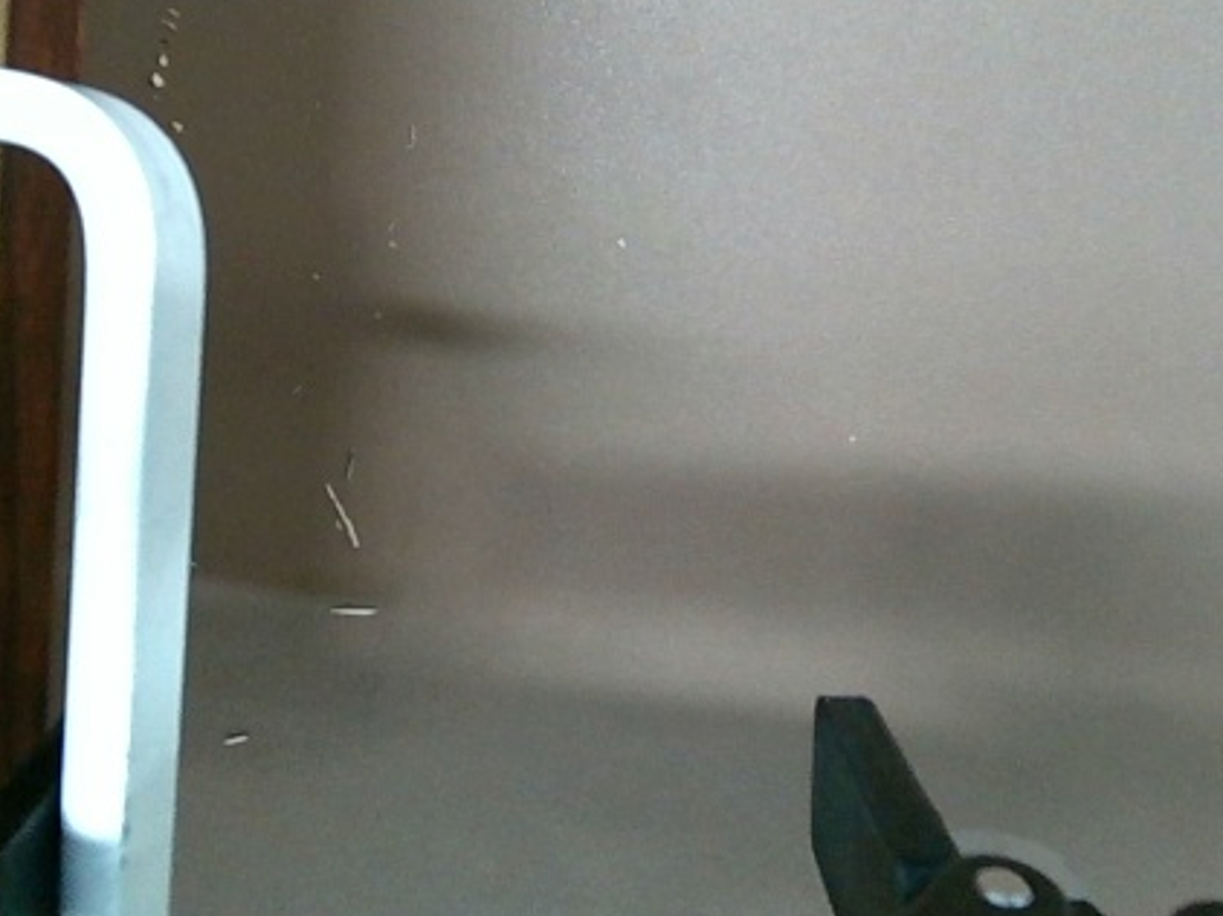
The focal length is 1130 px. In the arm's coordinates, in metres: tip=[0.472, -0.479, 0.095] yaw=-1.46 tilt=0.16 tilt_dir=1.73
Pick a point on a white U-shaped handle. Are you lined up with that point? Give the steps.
White U-shaped handle: at (131, 184)
Going straight down, the gripper lands at: (581, 517)
Error right in the image: about -0.022 m
Error up in the image: about 0.079 m
Image right, in the arm's axes = (cos(yaw), sin(yaw)) = (cos(-1.46), sin(-1.46)) = (0.111, -0.994)
Image up, in the arm's axes = (-sin(yaw), cos(yaw)) = (0.994, 0.111)
Move = error right * image right + error up * image up = -0.022 * (0.111, -0.994) + 0.079 * (0.994, 0.111) = (0.076, 0.031) m
Target = tip + move = (0.472, -0.479) + (0.076, 0.031) = (0.548, -0.448) m
Length of the move = sqrt(0.076^2 + 0.031^2) = 0.082 m
Lined up (within 0.02 m)? 0.082 >= 0.02, so no
